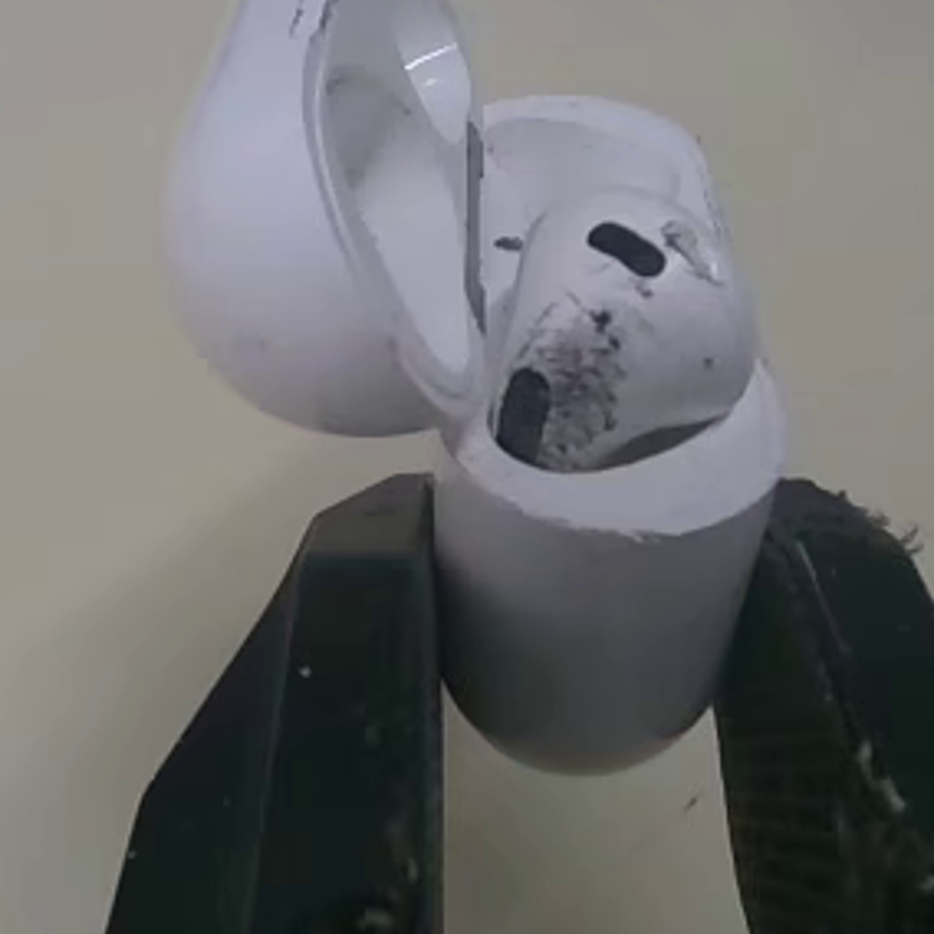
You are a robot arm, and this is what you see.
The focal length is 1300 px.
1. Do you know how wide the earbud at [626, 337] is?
1.5 cm
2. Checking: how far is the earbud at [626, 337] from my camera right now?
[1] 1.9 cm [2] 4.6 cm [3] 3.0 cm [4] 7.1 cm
[4]
